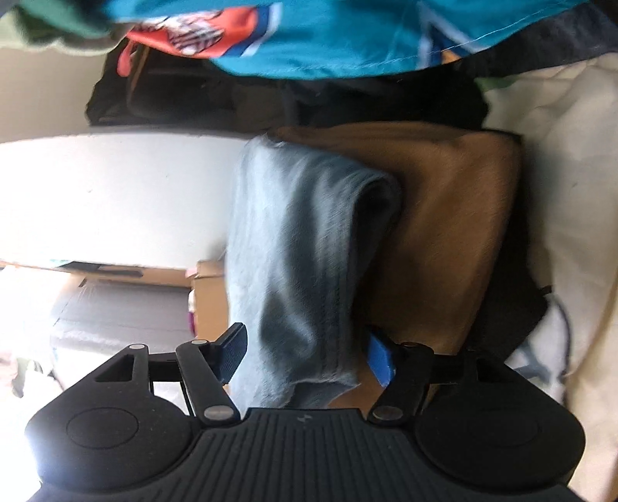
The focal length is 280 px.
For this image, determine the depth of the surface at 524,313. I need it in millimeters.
about 93 mm

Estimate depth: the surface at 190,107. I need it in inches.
about 24.2 in

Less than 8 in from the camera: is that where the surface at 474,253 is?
yes

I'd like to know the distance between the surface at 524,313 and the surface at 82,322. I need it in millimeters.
about 925 mm

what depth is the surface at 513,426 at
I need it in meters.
about 0.042 m

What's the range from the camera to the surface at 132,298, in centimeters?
about 76.6 cm

